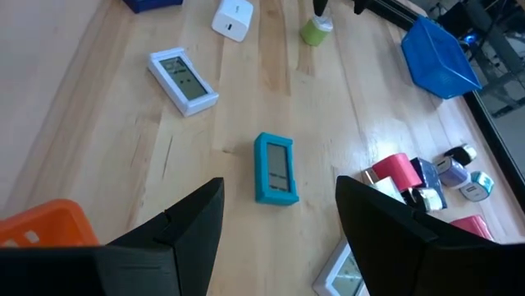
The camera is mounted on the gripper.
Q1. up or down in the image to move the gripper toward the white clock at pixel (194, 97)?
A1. Up.

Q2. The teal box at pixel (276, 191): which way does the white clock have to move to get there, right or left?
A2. Right.

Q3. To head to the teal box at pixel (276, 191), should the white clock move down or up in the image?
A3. Down.

